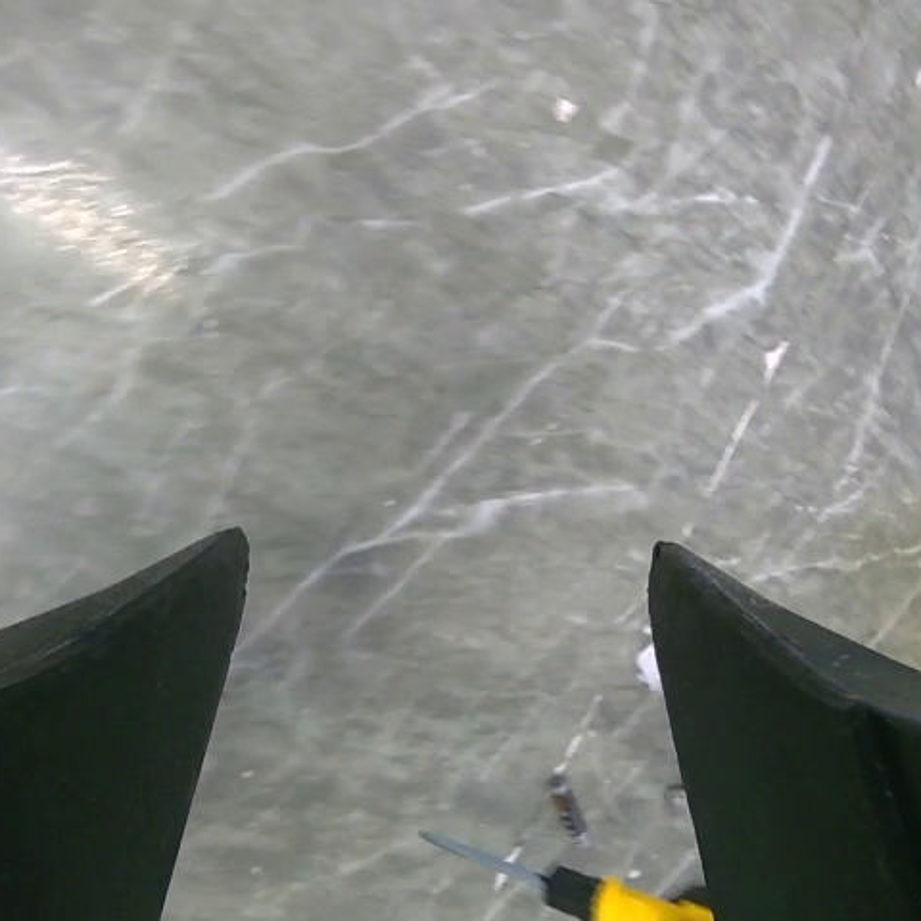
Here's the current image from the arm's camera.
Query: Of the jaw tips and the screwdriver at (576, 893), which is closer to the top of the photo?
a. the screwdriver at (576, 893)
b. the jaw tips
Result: b. the jaw tips
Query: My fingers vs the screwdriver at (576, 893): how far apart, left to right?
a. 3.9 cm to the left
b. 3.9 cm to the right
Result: b. 3.9 cm to the right
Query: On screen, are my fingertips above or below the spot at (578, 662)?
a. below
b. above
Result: b. above
